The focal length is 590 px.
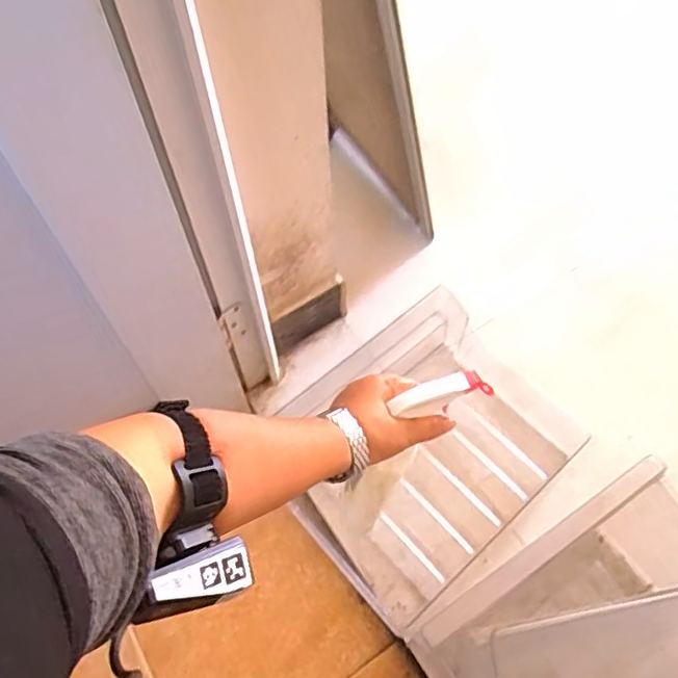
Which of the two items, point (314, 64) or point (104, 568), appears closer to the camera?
point (104, 568)

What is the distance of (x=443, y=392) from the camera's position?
53.7 cm

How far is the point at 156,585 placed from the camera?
12.68 inches

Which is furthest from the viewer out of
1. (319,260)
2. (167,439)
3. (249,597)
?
(319,260)

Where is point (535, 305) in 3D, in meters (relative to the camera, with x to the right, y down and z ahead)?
(0.350, -0.060, 1.058)

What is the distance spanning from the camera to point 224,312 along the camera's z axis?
79.4 centimetres

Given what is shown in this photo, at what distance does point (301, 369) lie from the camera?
3.345 ft

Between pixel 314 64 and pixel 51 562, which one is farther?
pixel 314 64

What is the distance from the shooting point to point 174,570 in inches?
13.03

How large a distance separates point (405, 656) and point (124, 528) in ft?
2.113

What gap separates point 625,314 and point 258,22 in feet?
2.603

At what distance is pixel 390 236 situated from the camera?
113.2 cm

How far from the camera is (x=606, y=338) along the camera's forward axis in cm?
102.6

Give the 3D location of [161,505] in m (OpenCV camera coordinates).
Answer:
(-0.096, 0.091, 0.322)

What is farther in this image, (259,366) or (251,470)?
(259,366)

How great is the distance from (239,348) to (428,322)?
0.310 metres

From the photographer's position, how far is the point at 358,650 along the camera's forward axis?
0.795 m

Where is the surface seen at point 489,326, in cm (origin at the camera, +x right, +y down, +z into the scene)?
(26.4, -2.3, 104.1)

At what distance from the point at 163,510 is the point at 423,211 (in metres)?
0.867

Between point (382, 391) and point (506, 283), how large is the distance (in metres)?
0.616

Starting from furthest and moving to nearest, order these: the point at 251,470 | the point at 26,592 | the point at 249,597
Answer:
the point at 249,597, the point at 251,470, the point at 26,592

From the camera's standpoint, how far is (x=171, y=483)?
0.332 m

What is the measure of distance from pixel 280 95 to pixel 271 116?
0.086 ft
